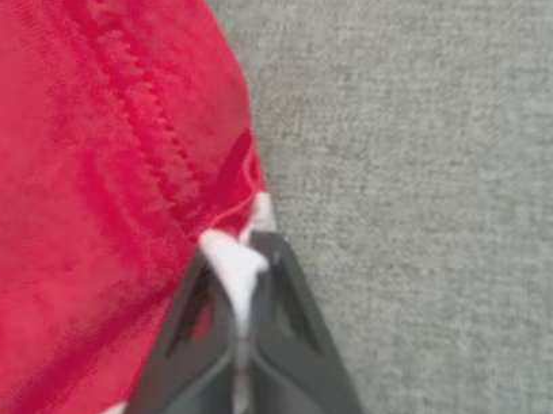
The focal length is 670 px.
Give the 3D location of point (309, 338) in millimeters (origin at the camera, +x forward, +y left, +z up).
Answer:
(81, -4, -16)

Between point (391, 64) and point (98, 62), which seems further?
point (391, 64)

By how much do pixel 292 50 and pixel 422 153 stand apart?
0.030 meters

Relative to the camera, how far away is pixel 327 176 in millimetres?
106

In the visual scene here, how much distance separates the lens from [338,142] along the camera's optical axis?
10.8cm

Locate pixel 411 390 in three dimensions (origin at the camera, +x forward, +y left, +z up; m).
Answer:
(0.090, -0.018, -0.024)

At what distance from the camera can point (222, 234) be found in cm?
9.3

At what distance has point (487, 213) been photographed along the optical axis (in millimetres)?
100

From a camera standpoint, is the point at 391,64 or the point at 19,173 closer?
the point at 19,173

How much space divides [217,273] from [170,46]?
0.108 ft

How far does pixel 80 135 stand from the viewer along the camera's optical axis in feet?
0.299

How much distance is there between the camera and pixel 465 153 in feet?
0.344

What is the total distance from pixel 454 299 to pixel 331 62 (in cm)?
4.6

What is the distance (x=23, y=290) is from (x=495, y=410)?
0.064 meters

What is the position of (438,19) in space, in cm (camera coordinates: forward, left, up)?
(11.8, -2.8, 3.2)

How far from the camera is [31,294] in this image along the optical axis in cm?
9.1

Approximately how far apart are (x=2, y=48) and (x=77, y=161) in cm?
1.8

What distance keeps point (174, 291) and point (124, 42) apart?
0.036m

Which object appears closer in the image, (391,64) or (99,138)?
(99,138)

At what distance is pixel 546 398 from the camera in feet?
0.289

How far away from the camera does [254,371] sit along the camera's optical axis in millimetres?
78
